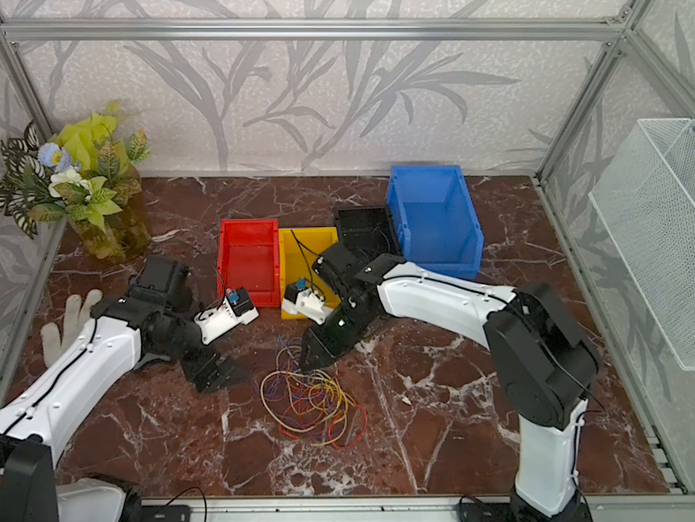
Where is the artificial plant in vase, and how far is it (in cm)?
(82, 174), 91.5 cm
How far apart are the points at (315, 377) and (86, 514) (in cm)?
40.8
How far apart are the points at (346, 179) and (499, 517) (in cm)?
74.4
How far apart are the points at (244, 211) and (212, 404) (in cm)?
44.6
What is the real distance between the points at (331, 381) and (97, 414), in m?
0.408
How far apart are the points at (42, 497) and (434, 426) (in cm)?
64.3
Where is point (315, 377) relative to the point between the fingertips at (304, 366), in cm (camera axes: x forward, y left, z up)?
-2.0, -1.8, -1.4
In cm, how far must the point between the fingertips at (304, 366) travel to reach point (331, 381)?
5.2
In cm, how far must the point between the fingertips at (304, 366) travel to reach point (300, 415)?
8.1
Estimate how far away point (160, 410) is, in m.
0.873
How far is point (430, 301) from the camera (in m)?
0.610
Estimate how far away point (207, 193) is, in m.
1.202
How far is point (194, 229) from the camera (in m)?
1.130
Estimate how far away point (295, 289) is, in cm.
86.2
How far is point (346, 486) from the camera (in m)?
0.794
